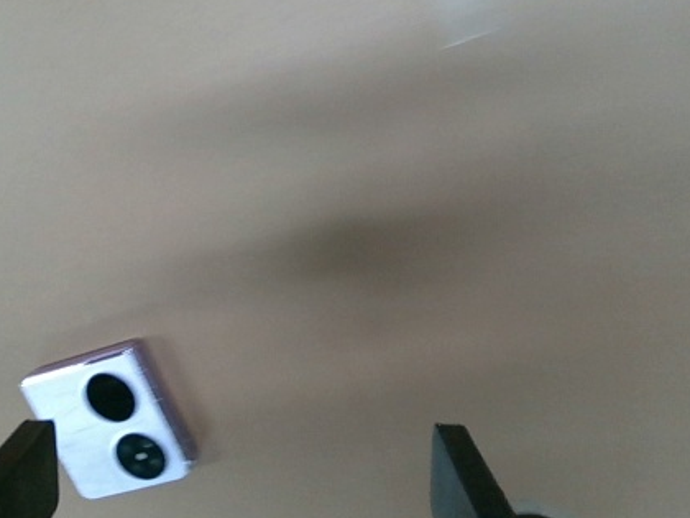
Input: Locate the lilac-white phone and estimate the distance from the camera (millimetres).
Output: [110, 416], 355 millimeters
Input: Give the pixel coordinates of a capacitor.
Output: This photo doesn't show any capacitor.
